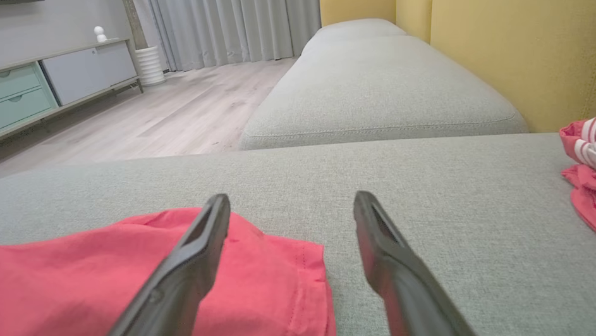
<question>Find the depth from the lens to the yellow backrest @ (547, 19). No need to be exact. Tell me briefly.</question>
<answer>That's 55 centimeters.</answer>
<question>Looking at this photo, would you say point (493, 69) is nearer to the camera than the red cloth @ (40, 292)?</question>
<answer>No.</answer>
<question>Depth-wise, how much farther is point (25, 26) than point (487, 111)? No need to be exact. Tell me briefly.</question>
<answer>Close to 165 centimeters.</answer>
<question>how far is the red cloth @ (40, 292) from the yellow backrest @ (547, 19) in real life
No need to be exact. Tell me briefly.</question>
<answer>It comes to 77 centimeters.</answer>
